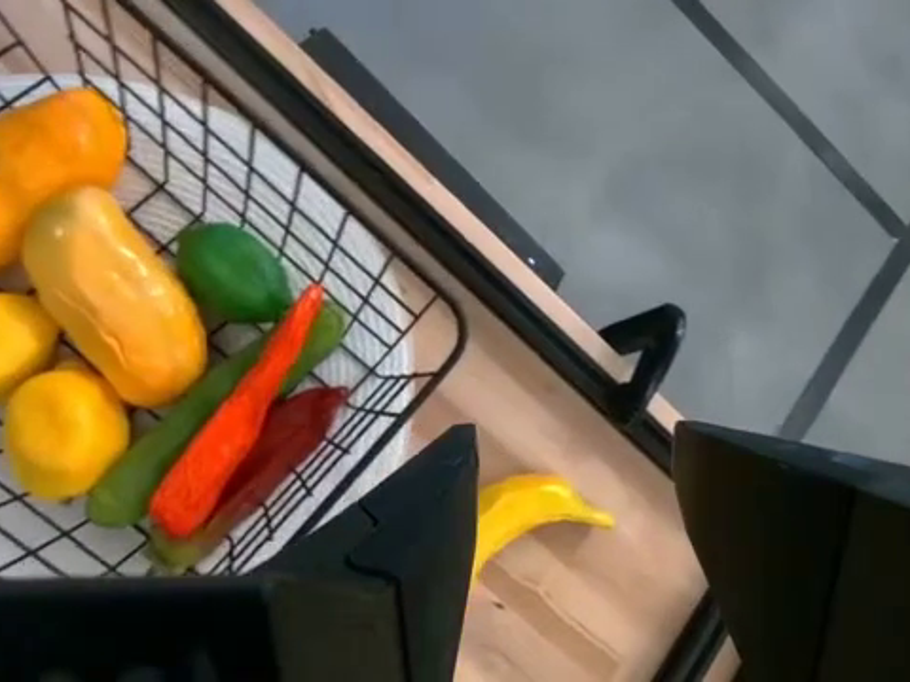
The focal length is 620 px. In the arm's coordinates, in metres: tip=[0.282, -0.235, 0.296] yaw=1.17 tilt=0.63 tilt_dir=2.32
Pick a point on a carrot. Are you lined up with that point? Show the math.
Carrot: pixel (245, 412)
Spot straight below the gripper: (403, 465)
Error right in the picture ≈ -0.091 m
Error up in the picture ≈ 0.028 m
Picture right, in the arm's axes = (cos(yaw), sin(yaw)) = (cos(1.17), sin(1.17)) = (0.390, 0.921)
Picture up, in the arm's axes = (-sin(yaw), cos(yaw)) = (-0.921, 0.390)
Move = error right × picture right + error up × picture up = -0.091 × (0.390, 0.921) + 0.028 × (-0.921, 0.390) = (-0.061, -0.073) m
Goal = tip + move = (0.282, -0.235) + (-0.061, -0.073) = (0.221, -0.308) m
Distance to move = √((-0.061)² + (-0.073)²) = 0.095 m
Lined up (within 0.02 m)? 0.095 ≥ 0.02, so no
